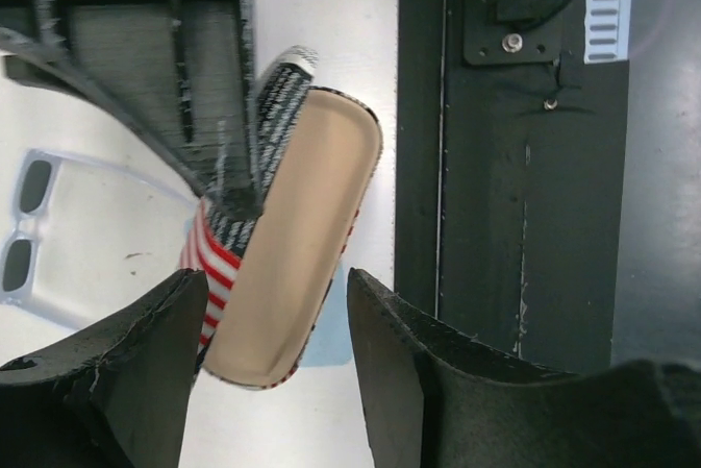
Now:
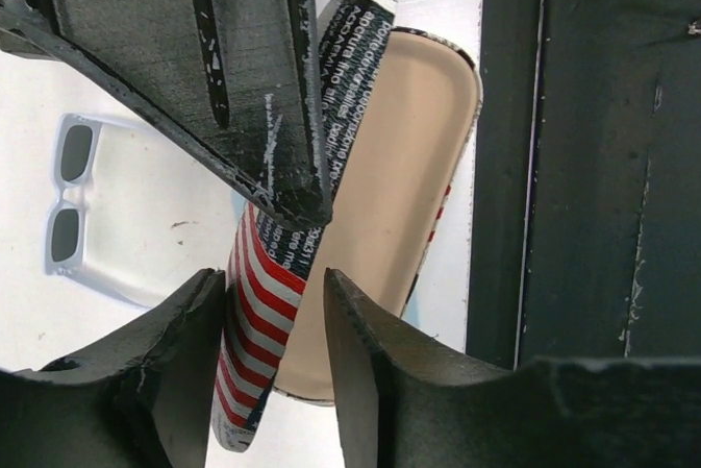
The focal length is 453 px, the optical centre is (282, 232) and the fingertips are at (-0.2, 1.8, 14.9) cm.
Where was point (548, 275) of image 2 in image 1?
[456, 298]
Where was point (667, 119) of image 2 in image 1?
[535, 171]
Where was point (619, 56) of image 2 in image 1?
[498, 122]
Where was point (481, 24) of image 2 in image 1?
[397, 91]
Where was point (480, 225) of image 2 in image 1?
[401, 256]
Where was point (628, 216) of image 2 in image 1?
[513, 247]
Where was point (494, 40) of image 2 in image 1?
[407, 104]
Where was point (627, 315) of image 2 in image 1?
[518, 329]
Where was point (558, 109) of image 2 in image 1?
[458, 161]
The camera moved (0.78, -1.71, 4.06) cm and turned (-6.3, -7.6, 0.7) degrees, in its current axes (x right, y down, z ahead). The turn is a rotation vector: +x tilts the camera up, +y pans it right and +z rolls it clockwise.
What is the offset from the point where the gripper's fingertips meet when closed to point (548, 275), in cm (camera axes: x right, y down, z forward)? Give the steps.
Match in image 1: (456, 298)
Lens distortion: small
Without the rotation = (456, 298) rotated by (6.3, 7.6, -0.7) degrees = (527, 248)
Disparity in y = 248 − 275 = -27 px
Pixels from centre = 248 − 232 = 16 px
Depth = (focal length × move down − pixels from centre × move ahead) ÷ disparity = (453 × (-1.71) − 16 × 4.06) ÷ (-27) = (-774.63 − 64.96) ÷ (-27) = -839.59 ÷ (-27) = 31.1 cm
Right of the camera = (x − centre x) × depth ÷ focal length = (548 − 282) × 31.1 ÷ 453 = 18.3 cm
Down from the camera = (y − centre y) × depth ÷ focal length = (275 − 232) × 31.1 ÷ 453 = 3.0 cm
Offset = (right, down, depth) − fingertips = (18.3, 3.0, 31.1) − (-0.2, 1.8, 14.9) = (18.5, 1.2, 16.2) cm
Between the fingers? no
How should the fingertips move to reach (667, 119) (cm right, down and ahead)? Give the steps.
Match in image 1: (535, 171)
Lens distortion: small
Without the rotation = (535, 171) rotated by (6.3, 7.6, -0.7) degrees = (627, 107)
Disparity in x = 627 − 667 = -40 px
Pixels from centre = 627 − 282 = 345 px
Depth = (focal length × move right − pixels from centre × move ahead) ÷ disparity = (453 × 0.78 − 345 × 4.06) ÷ (-40) = (353.34 − 1400.7) ÷ (-40) = -1047.36 ÷ (-40) = 26.2 cm
Right of the camera ≈ 22.4 cm
Down from the camera ≈ -6.7 cm
Offset = (right, down, depth) − fingertips = (22.4, -6.7, 26.2) − (-0.2, 1.8, 14.9) = (22.6, -8.5, 11.3) cm
Between the fingers? no
